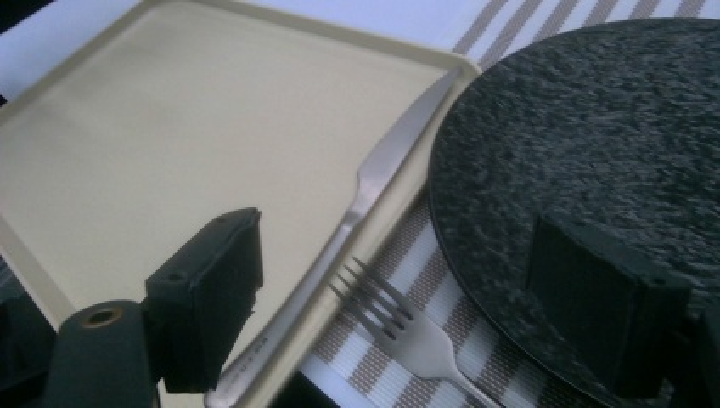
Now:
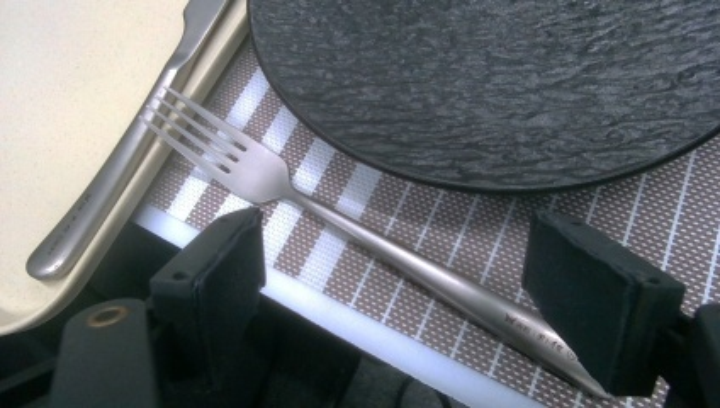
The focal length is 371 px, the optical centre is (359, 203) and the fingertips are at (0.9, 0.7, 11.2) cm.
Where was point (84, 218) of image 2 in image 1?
[258, 361]
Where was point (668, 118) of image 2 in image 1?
out of view
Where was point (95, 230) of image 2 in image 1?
[267, 375]
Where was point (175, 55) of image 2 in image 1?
[349, 213]
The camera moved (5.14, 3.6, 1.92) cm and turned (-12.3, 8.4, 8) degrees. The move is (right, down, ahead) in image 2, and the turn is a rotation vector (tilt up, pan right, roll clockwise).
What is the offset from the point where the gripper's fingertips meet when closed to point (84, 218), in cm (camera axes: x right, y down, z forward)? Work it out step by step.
In image 1: (258, 361)
Lens distortion: small
Corrected for the turn = (258, 361) rotated by (12.3, -8.4, -8) degrees = (224, 294)
Disparity in x = 224 − 84 = 140 px
Pixels from centre = 224 − 359 = -135 px
Depth = (focal length × move right − pixels from centre × move ahead) / disparity = (371 × 5.14 − (-135) × 1.92) / 140 = (1906.94 − (-259.2)) / 140 = 2166.14 / 140 = 15.5 cm
Right of the camera ≈ -11.7 cm
Down from the camera ≈ 0.6 cm
From the fingertips = (right, down, depth) − fingertips = (-11.7, 0.6, 15.5) − (0.9, 0.7, 11.2) = (-12.6, -0.1, 4.3) cm
Between the fingers? no
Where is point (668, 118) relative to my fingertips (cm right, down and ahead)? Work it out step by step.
In image 1: out of view, so can't triangulate
Depth by eye ≈ 12.0 cm
Right of the camera = (x − centre x) × depth / focal length = (668 − 359) × 12.0 / 371 = 10.0 cm
Down from the camera = (y − centre y) × depth / focal length = (118 − 203) × 12.0 / 371 = -2.7 cm
From the fingertips = (right, down, depth) − fingertips = (10.0, -2.7, 12.0) − (0.9, 0.7, 11.2) = (9.1, -3.4, 0.8) cm
Between the fingers? no
